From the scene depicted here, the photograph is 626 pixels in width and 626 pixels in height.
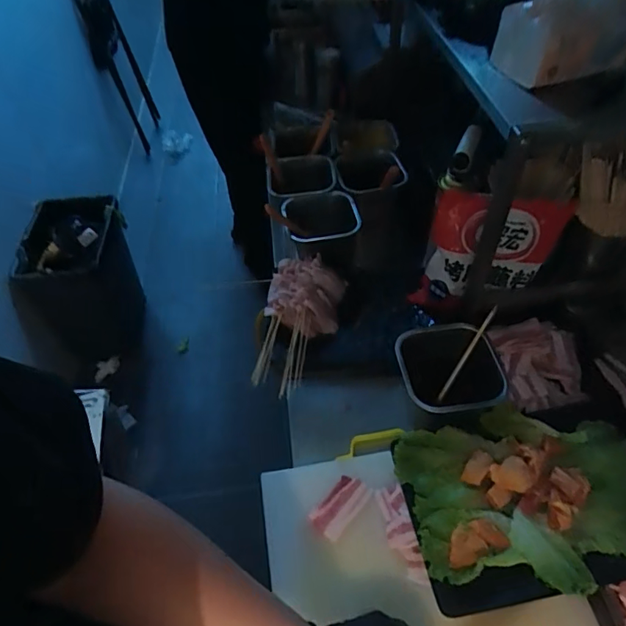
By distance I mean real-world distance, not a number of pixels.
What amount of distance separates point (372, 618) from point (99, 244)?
1.431 metres

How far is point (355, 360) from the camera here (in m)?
0.771

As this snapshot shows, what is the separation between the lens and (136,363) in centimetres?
168.7

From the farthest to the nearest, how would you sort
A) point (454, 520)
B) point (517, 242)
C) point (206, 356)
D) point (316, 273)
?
point (206, 356)
point (316, 273)
point (517, 242)
point (454, 520)

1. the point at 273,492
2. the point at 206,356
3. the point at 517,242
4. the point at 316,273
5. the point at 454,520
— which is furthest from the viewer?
the point at 206,356

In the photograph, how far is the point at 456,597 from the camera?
1.648ft

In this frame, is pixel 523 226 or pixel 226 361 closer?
pixel 523 226

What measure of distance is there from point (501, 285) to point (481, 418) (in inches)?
8.62

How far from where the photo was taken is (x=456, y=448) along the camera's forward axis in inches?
23.85

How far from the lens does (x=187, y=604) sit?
38.1cm

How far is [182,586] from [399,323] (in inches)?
20.18

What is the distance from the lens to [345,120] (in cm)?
108.0

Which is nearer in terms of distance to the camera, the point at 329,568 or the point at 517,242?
the point at 329,568

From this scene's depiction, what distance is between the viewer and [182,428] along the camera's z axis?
153.9 centimetres

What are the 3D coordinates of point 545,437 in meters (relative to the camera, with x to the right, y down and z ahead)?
(0.291, 0.156, 0.608)

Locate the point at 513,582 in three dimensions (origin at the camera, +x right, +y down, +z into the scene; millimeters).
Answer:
(208, 281, 504)

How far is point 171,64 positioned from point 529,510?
91.19 inches

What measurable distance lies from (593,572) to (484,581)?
0.385 feet

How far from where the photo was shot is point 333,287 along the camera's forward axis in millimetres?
830

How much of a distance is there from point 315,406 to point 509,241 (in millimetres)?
371

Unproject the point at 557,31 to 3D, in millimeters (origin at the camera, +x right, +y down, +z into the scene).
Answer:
(260, -299, 514)

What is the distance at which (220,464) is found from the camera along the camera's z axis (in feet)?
4.756

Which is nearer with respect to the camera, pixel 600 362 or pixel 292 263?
pixel 600 362
